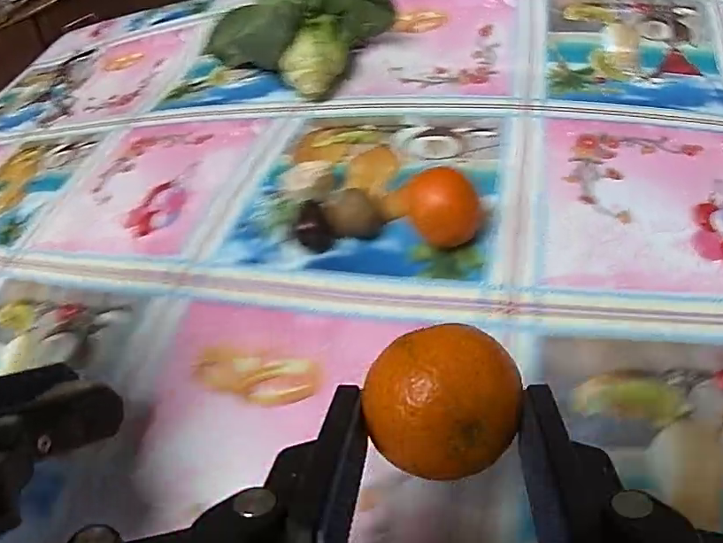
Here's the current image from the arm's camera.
Determine whether the orange at pixel <442, 394> is wider than 7 cm. Yes or no? -> No.
How far off is the orange at pixel <442, 394> from whoever took this picture? -> 9.9 cm.
